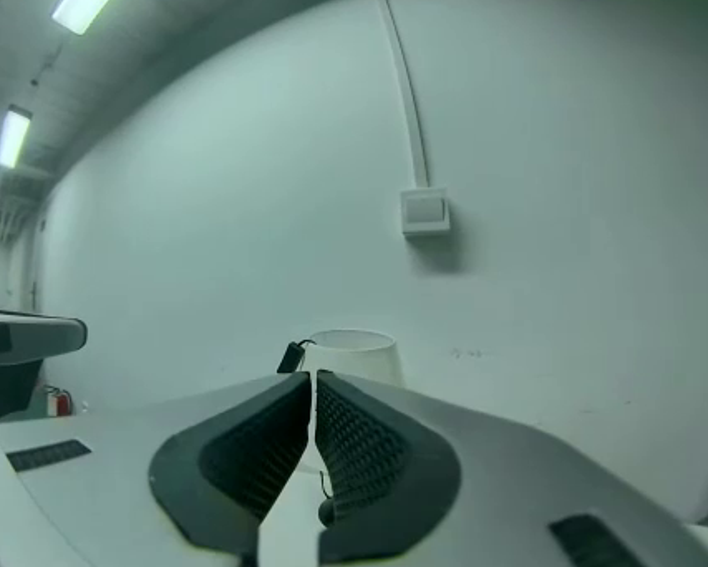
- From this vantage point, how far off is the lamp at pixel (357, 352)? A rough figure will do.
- Roughly 35 centimeters.
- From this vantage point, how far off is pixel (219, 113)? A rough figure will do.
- Roughly 66 centimeters.
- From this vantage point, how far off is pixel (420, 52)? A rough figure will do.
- Roughly 48 centimeters.
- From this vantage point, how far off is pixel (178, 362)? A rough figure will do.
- Roughly 68 centimeters.
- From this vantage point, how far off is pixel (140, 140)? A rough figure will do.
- Roughly 83 centimeters.
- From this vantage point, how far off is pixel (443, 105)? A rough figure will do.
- Roughly 47 centimeters.
